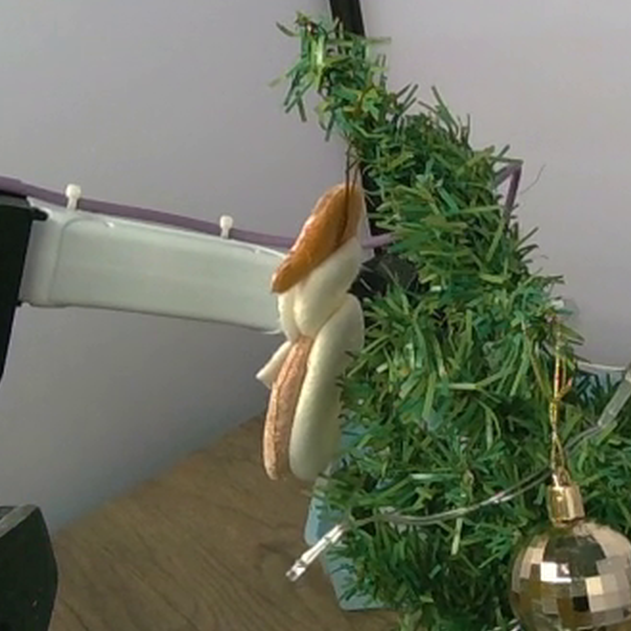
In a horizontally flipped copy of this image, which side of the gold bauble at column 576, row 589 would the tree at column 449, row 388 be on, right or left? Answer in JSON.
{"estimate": "right"}
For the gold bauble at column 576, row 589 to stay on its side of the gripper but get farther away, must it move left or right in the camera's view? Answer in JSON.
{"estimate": "right"}
